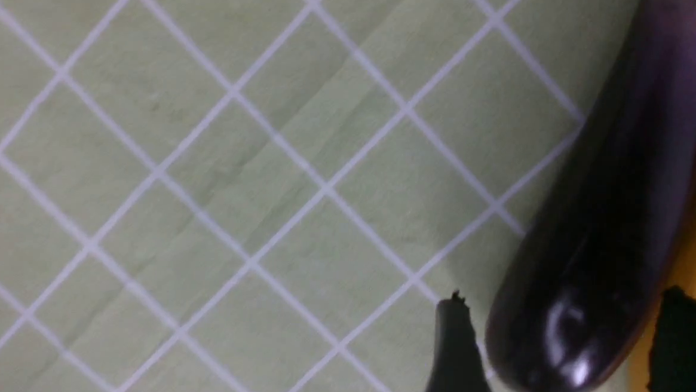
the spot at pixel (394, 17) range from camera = 0.189 metres
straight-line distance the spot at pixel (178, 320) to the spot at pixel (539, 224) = 0.141 metres
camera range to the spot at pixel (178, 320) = 0.215 metres
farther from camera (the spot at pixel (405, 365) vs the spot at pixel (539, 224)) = The spot at pixel (405, 365)
